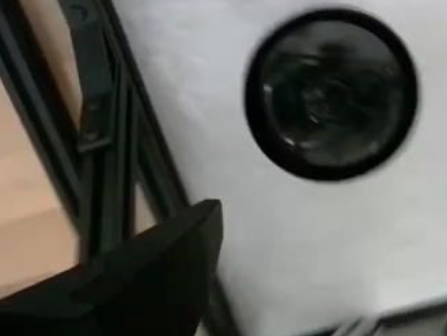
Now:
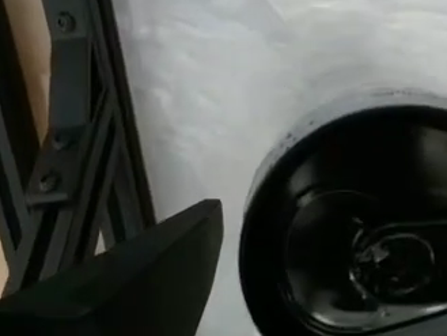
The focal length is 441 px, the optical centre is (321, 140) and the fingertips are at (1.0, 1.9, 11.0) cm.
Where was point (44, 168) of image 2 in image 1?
[86, 124]
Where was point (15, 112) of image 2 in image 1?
[51, 93]
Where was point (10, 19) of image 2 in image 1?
[30, 22]
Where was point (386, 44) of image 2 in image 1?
out of view
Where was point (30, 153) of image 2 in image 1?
[68, 130]
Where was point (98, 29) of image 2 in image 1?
[104, 16]
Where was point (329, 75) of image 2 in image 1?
[289, 18]
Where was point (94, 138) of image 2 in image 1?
[119, 96]
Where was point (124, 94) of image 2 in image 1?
[133, 65]
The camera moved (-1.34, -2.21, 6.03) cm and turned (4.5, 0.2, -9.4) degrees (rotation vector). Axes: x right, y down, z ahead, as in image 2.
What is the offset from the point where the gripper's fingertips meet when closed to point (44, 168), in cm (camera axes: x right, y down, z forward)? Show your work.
Same point in image 1: (86, 124)
Lens distortion: small
Corrected for the turn = (86, 124) rotated by (-4.5, -0.2, 9.4) degrees = (88, 120)
Shift in y = 120 − 168 = -48 px
Pixels from centre = 120 − 140 = -20 px
Depth = (focal length × move down − pixels from centre × move ahead) / shift = (441 × (-2.21) − (-20) × 6.03) / (-48) = (-974.61 − (-120.6)) / (-48) = -854.01 / (-48) = 17.8 cm
Right of the camera = (x − centre x) × depth / focal length = (44 − 321) × 17.8 / 441 = -11.2 cm
Down from the camera = (y − centre y) × depth / focal length = (168 − 140) × 17.8 / 441 = 1.1 cm
Offset = (right, down, depth) − fingertips = (-11.2, 1.1, 17.8) − (1.0, 1.9, 11.0) = (-12.2, -0.8, 6.8) cm
Between the fingers? no
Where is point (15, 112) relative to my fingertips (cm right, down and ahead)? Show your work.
Same point in image 1: (51, 93)
Lens distortion: small
Corrected for the turn = (51, 93) rotated by (-4.5, -0.2, 9.4) degrees = (60, 84)
Shift in x = 60 − 15 = 45 px
Pixels from centre = 60 − 321 = -261 px
Depth = (focal length × move right − pixels from centre × move ahead) / shift = (441 × (-1.34) − (-261) × 6.03) / 45 = (-590.94 − (-1573.83)) / 45 = 982.89 / 45 = 21.8 cm
Right of the camera ≈ -15.3 cm
Down from the camera ≈ -1.4 cm
Offset = (right, down, depth) − fingertips = (-15.3, -1.4, 21.8) − (1.0, 1.9, 11.0) = (-16.3, -3.3, 10.8) cm
Between the fingers? no
